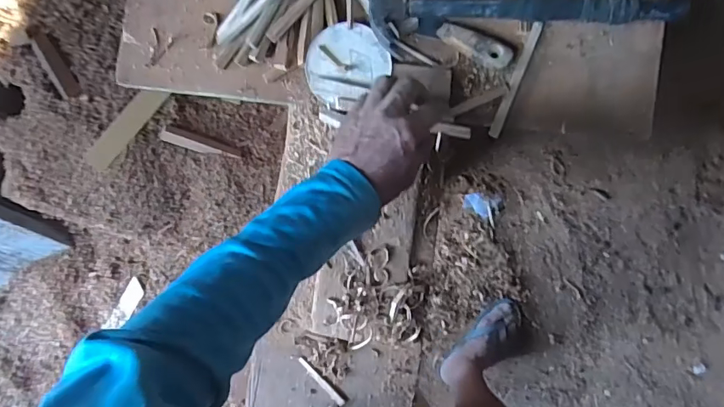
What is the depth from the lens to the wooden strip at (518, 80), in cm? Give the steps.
Edges: (539, 22), (492, 137)
Real size across the line of sight ≈ 14.0 cm
Size in the image = sqrt((539 - 492)^2 + (137 - 22)^2) = 124 px
Focal length ≈ 490 px
Depth = focal length * real size / size in the image = 490 * 14.0 / 124 = 55.3 cm
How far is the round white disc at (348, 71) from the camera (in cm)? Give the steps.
Edges: (310, 90), (375, 35)
Real size across the line of sight ≈ 9.7 cm
Size in the image = sqrt((375 - 310)^2 + (90 - 35)^2) = 85 px
Depth = focal length * real size / size in the image = 490 * 9.7 / 85 = 55.9 cm
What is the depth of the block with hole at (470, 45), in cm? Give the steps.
Edges: (439, 27), (510, 62)
Real size across the line of sight ≈ 8.9 cm
Size in the image = sqrt((510 - 439)^2 + (62 - 27)^2) = 79 px
Depth = focal length * real size / size in the image = 490 * 8.9 / 79 = 55.2 cm
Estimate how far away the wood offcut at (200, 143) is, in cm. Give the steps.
Edges: (160, 131), (242, 156)
Real size across the line of sight ≈ 18.0 cm
Size in the image = sqrt((242 - 160)^2 + (156 - 131)^2) = 86 px
Depth = focal length * real size / size in the image = 490 * 18.0 / 86 = 102.6 cm
